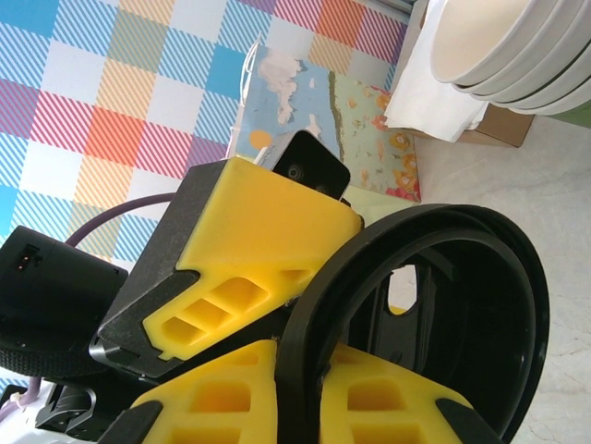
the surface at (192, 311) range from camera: 0.09 m.
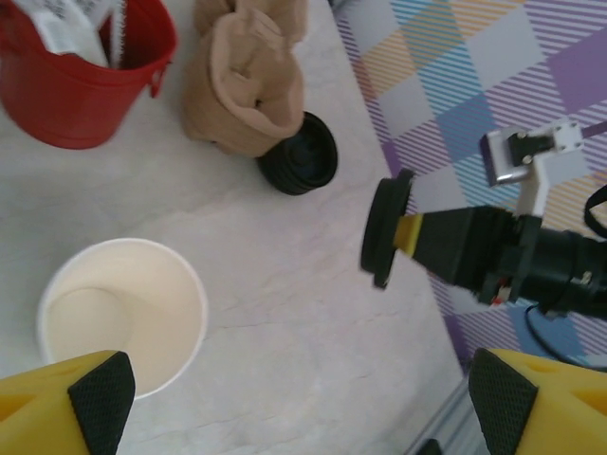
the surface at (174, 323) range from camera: 0.25 m.
